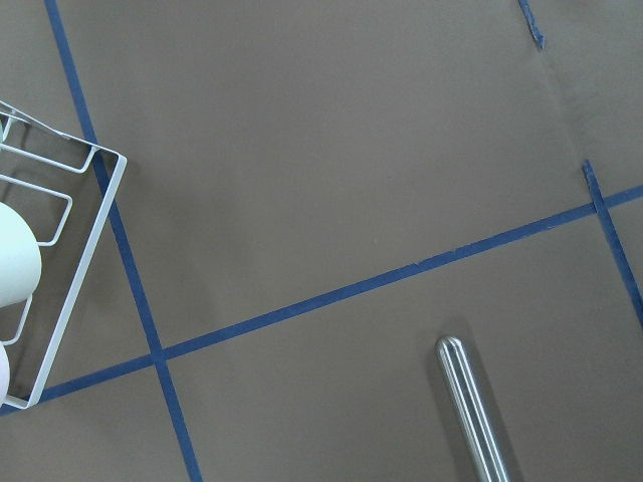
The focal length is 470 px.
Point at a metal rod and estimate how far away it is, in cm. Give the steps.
Position in the image: (449, 348)
Endpoints: (458, 415), (483, 406)
Apparent span = sqrt((483 - 458)^2 + (415 - 406)^2) = 27 px
True span ≈ 2.1 cm
Distance = focal length * true span / apparent span = 470 * 2.1 / 27 = 36.6 cm
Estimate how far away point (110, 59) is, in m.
0.416
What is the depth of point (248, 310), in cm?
39.8
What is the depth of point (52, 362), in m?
0.396
